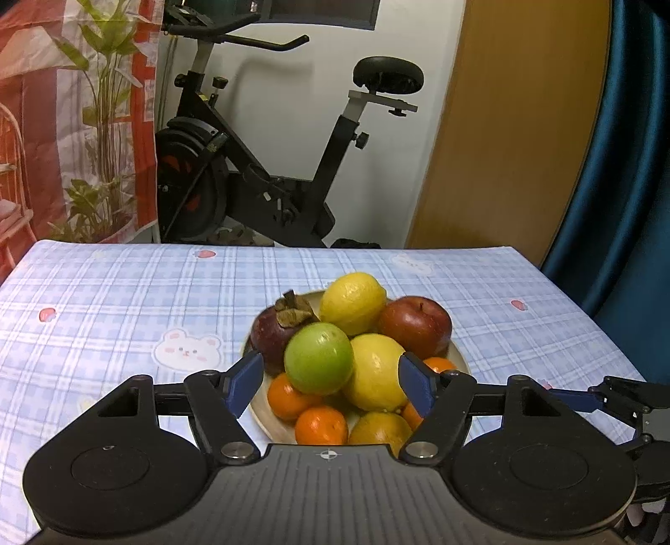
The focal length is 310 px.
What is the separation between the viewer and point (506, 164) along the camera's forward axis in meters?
0.499

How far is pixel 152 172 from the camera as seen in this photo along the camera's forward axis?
91.5 cm

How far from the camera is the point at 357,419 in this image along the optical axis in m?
0.214

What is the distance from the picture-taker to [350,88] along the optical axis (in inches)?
39.77

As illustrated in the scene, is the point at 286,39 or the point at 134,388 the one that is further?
the point at 286,39

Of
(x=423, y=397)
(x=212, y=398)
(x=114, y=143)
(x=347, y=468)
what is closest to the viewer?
(x=347, y=468)

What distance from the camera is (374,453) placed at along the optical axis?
0.204 feet

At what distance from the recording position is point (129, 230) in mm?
898

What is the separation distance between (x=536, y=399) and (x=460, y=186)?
56.2 centimetres

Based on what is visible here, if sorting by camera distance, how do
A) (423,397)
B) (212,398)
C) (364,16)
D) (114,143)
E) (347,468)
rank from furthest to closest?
(364,16), (114,143), (423,397), (212,398), (347,468)

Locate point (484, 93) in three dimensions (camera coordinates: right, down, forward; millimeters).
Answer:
(281, -344, 440)

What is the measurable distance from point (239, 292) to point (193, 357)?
0.102 meters

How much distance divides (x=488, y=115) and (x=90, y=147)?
3.210ft

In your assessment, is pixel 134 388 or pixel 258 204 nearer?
pixel 134 388

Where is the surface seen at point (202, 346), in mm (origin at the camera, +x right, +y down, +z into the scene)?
(-115, 57, 263)

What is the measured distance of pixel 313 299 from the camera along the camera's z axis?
303 millimetres

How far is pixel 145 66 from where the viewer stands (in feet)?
2.198

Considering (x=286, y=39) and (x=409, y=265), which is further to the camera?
(x=286, y=39)

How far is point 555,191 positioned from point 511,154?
0.411 ft

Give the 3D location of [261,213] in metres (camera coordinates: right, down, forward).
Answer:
(-0.240, -0.244, 1.061)

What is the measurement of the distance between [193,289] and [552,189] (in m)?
0.649

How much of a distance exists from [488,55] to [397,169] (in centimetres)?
75.8

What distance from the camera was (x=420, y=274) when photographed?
42.1 centimetres
